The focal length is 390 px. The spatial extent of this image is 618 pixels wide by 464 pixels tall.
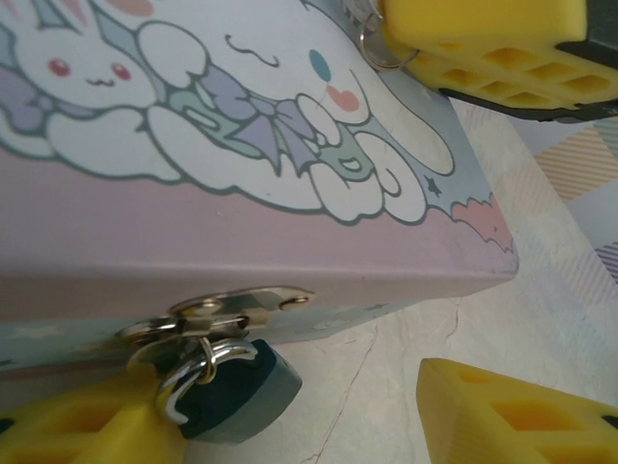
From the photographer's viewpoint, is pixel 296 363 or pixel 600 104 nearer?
pixel 600 104

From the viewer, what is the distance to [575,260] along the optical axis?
45.4cm

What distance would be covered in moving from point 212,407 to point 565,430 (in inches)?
2.45

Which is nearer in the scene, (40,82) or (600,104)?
(40,82)

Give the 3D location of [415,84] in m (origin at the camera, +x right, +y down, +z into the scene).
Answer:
(0.030, -0.042, 0.110)

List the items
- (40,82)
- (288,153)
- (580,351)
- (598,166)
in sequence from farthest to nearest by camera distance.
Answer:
(598,166), (580,351), (288,153), (40,82)

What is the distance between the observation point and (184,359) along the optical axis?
0.233ft

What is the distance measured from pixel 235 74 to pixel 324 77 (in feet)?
0.078

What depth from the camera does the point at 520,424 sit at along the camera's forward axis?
0.072 meters

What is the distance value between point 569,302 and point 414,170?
14.58 inches

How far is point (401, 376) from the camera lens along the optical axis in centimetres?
16.6

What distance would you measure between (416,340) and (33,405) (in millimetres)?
157

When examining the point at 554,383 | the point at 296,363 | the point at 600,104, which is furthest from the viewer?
the point at 554,383

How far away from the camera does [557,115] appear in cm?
11.9

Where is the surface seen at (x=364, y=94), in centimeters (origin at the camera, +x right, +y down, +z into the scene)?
(1.2, -3.1, 8.6)

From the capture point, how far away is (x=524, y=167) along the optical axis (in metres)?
0.492

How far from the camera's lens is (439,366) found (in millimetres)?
83

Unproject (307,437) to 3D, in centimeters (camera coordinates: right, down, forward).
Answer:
(-0.1, 6.7, 12.4)

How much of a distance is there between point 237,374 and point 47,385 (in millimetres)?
47

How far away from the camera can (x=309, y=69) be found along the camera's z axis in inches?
2.94

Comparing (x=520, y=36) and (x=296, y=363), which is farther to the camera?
(x=296, y=363)

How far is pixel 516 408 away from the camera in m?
0.070

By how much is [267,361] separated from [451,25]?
8.0 centimetres
